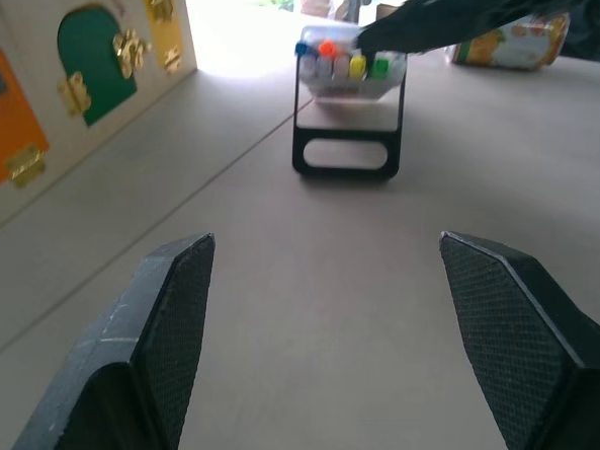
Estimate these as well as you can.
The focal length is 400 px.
Q: From this vantage point, how far off is the orange-capped pen at column 327, row 49? No need to be exact.
A: 0.27 m
Q: From the camera's point of view, is the blue-ended pen at column 302, row 49 or point column 337, row 403 farther away?
A: the blue-ended pen at column 302, row 49
Q: what is distance of point column 156, row 200 to the camera
No need to be exact.
A: 0.28 m
Q: I need to know if point column 170, row 46 is closer than 0.83 m to the camera. (Y/N)
A: Y
